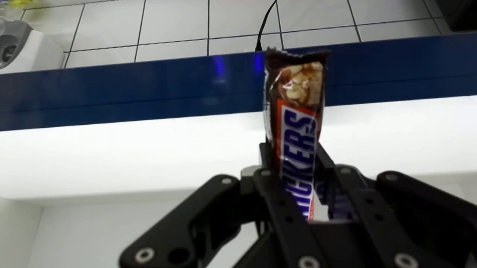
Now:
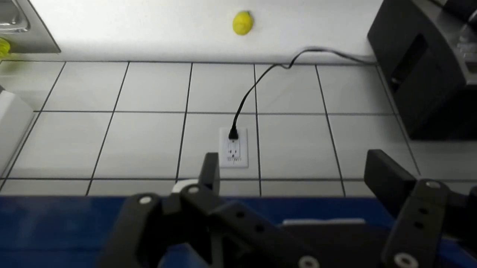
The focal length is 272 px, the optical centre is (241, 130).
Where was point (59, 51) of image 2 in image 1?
out of view
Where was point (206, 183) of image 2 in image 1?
on the gripper
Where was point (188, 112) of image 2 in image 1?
[211, 38]
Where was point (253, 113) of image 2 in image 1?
[277, 32]
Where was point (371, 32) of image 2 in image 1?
out of view
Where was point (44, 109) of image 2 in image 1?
[72, 50]
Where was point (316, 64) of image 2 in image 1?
out of view
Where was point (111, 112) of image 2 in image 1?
[135, 46]
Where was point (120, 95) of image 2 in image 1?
[141, 30]
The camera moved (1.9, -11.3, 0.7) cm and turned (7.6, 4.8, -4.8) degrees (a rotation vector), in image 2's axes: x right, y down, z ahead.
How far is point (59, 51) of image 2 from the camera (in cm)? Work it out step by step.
In image 1: out of view, so can't triangulate
Depth ≈ 84.5 cm
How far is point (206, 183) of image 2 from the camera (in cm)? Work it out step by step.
In image 1: it moves with the camera, so can't triangulate
Depth ≈ 12.1 cm
